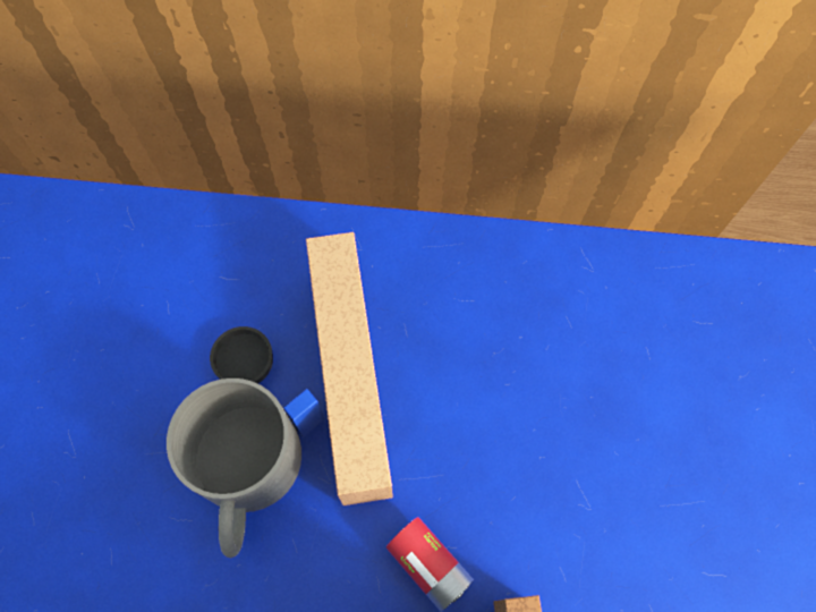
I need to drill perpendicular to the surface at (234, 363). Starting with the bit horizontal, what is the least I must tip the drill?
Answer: 90 degrees.
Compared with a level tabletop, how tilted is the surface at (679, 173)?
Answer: 90 degrees.
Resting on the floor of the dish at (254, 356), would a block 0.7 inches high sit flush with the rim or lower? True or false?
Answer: False.
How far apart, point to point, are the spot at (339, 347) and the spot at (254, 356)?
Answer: 3.7 inches.
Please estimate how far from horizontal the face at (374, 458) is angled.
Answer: 0 degrees.
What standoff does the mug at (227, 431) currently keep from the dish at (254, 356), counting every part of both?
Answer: 0.5 inches.
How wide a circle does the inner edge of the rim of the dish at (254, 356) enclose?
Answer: 1.8 inches.
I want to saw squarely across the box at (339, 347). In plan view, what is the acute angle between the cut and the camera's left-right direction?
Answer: 10 degrees.
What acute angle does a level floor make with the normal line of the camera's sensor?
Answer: 68 degrees.
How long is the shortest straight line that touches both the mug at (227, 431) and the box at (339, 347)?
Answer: 1.1 inches.
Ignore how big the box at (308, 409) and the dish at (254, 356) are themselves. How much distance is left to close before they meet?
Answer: 1.8 inches.
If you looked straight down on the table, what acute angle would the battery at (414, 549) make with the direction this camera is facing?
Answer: 43 degrees.
